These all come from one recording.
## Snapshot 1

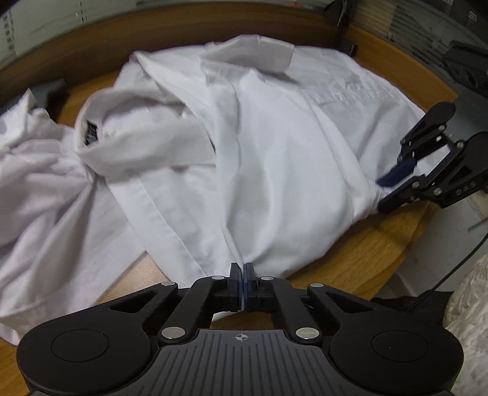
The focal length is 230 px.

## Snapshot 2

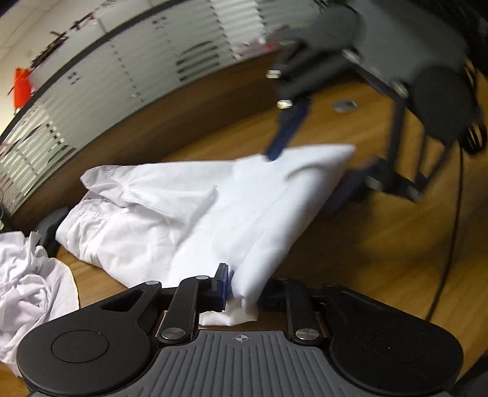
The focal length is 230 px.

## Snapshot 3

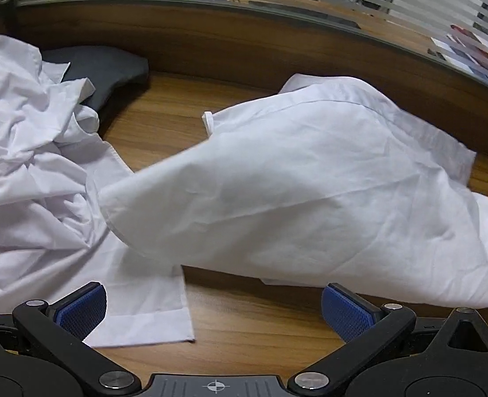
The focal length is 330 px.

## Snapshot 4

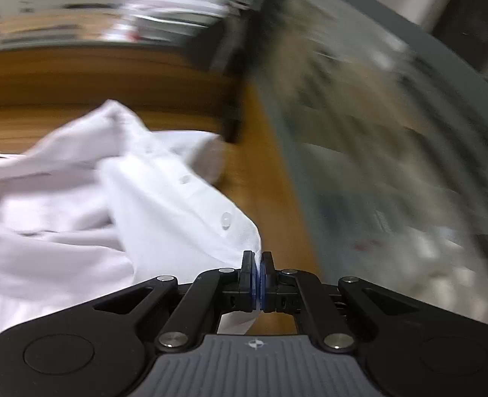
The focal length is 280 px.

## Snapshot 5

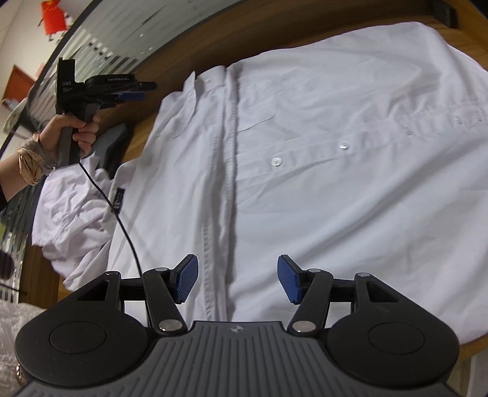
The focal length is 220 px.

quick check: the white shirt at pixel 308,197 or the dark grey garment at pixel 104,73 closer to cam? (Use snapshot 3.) the white shirt
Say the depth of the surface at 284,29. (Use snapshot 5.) 332 millimeters
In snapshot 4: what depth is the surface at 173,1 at 361 millimeters
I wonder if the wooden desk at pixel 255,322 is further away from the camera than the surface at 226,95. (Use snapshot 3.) nope
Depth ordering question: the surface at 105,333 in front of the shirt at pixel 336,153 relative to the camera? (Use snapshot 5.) yep
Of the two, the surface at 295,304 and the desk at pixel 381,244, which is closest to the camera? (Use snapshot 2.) the surface at 295,304
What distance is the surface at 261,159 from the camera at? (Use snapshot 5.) 283 millimeters
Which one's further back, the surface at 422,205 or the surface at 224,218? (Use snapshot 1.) the surface at 422,205
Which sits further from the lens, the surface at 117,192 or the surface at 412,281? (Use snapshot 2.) the surface at 117,192
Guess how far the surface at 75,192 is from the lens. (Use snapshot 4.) 335 millimeters
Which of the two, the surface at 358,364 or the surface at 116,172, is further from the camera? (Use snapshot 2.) the surface at 116,172
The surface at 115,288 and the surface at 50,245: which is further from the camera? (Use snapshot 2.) the surface at 50,245
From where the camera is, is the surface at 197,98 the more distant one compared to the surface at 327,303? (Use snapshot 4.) yep
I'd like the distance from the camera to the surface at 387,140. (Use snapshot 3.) 252 millimeters
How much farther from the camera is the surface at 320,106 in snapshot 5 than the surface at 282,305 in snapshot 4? 171 millimeters
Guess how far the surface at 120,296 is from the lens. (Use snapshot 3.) 287 millimeters
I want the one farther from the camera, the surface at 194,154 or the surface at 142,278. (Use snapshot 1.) the surface at 194,154
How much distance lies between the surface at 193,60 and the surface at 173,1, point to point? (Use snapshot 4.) 115 millimeters
